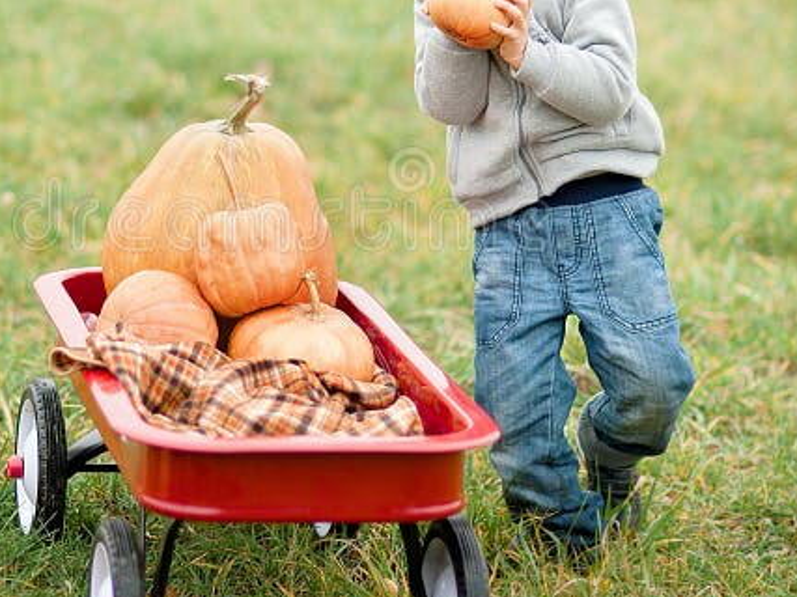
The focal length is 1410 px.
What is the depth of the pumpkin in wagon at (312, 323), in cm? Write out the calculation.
Edges: (229, 337), (378, 366)
Physical span ≈ 33.1 cm
Apparent span = √((378 - 229)² + (366 - 337)²) = 152 px
Distance = focal length × physical span / apparent span = 1410 × 33.1 / 152 = 307.0 cm
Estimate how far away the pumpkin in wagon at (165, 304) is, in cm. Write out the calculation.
Edges: (104, 300), (219, 332)
Physical span ≈ 26.5 cm
Apparent span = √((219 - 104)² + (332 - 300)²) = 119 px
Distance = focal length × physical span / apparent span = 1410 × 26.5 / 119 = 314.0 cm
